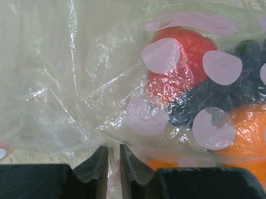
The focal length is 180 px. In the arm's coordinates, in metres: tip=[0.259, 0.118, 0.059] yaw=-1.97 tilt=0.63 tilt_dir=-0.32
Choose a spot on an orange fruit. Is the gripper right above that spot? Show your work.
Orange fruit: at (253, 124)
Spot straight below the gripper: (116, 129)
Offset right in the image ≈ 0.092 m
Offset up in the image ≈ 0.025 m
Image right, in the arm's axes = (cos(yaw), sin(yaw)) = (cos(-1.97), sin(-1.97)) = (-0.389, -0.921)
Image up, in the arm's axes = (-sin(yaw), cos(yaw)) = (0.921, -0.389)
Move = offset right · image right + offset up · image up = 0.092 · (-0.389, -0.921) + 0.025 · (0.921, -0.389) = (-0.013, -0.094) m
New position = tip + move = (0.259, 0.118) + (-0.013, -0.094) = (0.246, 0.024) m
Length of the move = √((-0.013)² + (-0.094)²) = 0.095 m
Lined up (within 0.02 m)? 0.095 ≥ 0.02, so no
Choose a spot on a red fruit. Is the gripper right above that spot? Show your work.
Red fruit: at (186, 62)
Spot straight below the gripper: (116, 129)
Offset right in the image ≈ 0.052 m
Offset up in the image ≈ 0.065 m
Image right, in the arm's axes = (cos(yaw), sin(yaw)) = (cos(-1.97), sin(-1.97)) = (-0.389, -0.921)
Image up, in the arm's axes = (-sin(yaw), cos(yaw)) = (0.921, -0.389)
Move = offset right · image right + offset up · image up = 0.052 · (-0.389, -0.921) + 0.065 · (0.921, -0.389) = (0.040, -0.073) m
New position = tip + move = (0.259, 0.118) + (0.040, -0.073) = (0.299, 0.045) m
Length of the move = √(0.040² + (-0.073)²) = 0.083 m
Lined up (within 0.02 m)? 0.083 ≥ 0.02, so no
